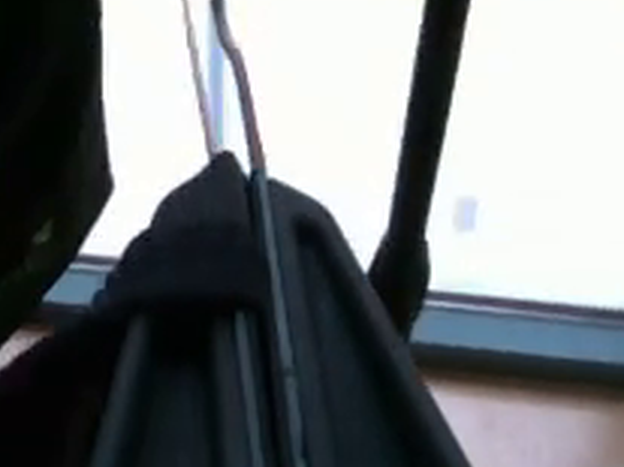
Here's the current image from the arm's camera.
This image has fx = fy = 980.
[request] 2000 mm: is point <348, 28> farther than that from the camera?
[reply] Nope
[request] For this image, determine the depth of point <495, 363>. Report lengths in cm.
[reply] 132.9 cm
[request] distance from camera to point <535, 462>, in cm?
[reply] 128.8 cm
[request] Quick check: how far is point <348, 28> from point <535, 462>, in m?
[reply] 0.606 m
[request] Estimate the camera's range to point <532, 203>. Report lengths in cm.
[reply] 126.1 cm
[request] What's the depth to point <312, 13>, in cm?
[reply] 104.5 cm
